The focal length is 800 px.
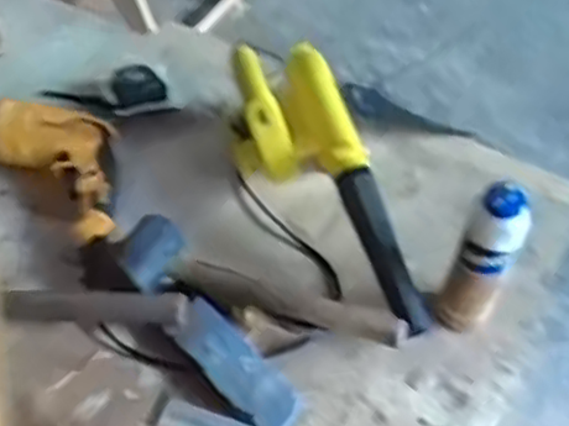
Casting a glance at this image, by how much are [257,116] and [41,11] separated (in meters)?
0.482

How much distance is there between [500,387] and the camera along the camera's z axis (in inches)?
33.76

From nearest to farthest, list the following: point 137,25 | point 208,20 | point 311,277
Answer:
point 311,277, point 137,25, point 208,20

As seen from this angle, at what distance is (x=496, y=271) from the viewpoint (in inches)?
31.89

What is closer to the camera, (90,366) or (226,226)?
(90,366)

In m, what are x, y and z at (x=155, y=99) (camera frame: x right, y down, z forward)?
(-0.179, -0.158, 1.114)

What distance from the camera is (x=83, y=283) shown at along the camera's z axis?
0.872 meters

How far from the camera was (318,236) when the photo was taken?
3.285 feet

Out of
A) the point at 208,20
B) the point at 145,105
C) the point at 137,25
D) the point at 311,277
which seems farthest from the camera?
the point at 208,20

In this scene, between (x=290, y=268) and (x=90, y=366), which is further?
(x=290, y=268)

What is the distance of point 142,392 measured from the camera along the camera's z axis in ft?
2.692

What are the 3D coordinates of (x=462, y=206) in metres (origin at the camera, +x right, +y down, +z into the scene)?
(0.231, -0.008, 1.032)

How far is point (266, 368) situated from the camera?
2.668ft

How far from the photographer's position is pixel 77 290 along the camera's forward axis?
2.946 feet

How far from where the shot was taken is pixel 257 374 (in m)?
0.810

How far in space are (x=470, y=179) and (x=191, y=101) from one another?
0.419m

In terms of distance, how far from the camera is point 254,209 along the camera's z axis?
990mm

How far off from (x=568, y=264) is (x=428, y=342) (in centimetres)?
130.6

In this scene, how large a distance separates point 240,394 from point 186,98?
0.530 metres

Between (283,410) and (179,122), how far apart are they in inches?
21.10

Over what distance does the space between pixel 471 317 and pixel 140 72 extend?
0.562m

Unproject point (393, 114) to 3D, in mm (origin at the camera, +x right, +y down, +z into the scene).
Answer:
(148, -134, 1076)
